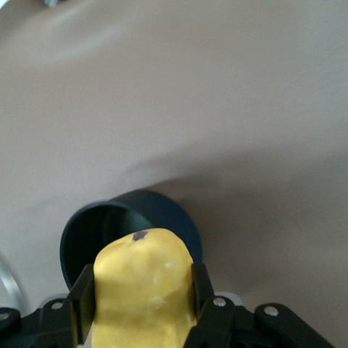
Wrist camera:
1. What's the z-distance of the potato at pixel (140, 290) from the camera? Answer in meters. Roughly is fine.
Around 0.13 meters.
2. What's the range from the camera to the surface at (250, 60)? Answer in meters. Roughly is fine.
It's 0.30 meters away.
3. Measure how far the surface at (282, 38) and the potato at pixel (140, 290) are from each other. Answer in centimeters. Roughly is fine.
It's about 28 centimeters.
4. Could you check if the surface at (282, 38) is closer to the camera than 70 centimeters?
yes
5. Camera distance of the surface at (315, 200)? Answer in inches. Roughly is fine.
12 inches or so.
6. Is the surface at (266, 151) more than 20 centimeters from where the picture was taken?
yes
